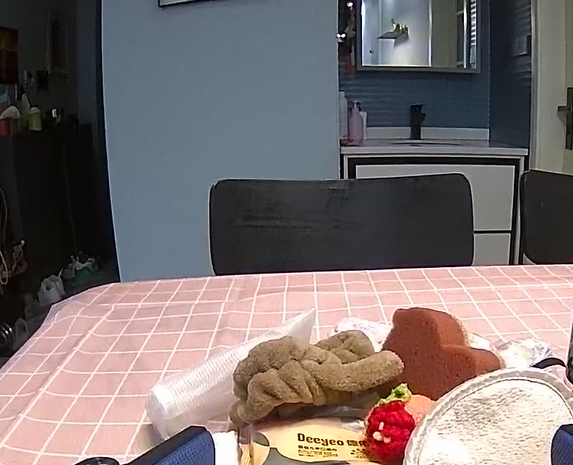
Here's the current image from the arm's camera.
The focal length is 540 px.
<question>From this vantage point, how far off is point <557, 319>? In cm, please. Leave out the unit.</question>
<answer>56.5</answer>
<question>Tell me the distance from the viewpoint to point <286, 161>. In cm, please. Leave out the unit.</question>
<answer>207.8</answer>
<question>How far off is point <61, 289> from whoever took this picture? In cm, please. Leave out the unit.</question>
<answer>309.5</answer>
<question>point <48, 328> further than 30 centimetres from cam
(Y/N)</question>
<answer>Y.</answer>
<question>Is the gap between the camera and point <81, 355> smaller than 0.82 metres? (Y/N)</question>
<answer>Y.</answer>
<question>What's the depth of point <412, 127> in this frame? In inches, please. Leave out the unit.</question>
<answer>101.7</answer>
